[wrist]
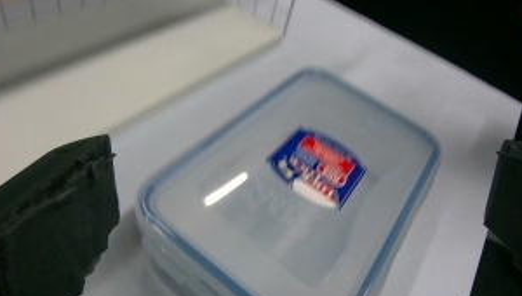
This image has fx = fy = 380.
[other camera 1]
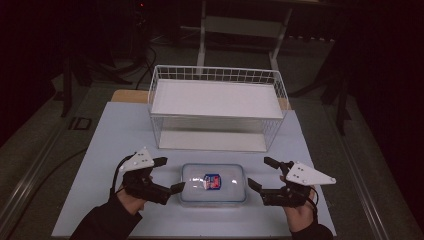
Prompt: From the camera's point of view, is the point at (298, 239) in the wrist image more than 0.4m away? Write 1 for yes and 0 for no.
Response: 0

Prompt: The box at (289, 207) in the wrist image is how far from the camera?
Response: It's 0.21m away.

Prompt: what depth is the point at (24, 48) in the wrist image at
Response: Estimated at 0.33m.

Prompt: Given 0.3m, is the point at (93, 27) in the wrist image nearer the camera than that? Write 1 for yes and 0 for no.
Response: 0

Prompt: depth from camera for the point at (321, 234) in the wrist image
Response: It's about 0.20m away.

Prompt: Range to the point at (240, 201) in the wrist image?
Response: Close to 0.20m.

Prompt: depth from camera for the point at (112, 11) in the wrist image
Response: It's roughly 0.39m from the lens.

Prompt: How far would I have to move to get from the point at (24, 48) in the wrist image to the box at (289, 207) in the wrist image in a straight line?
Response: That's roughly 0.28m.

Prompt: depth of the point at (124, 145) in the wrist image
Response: Estimated at 0.29m.

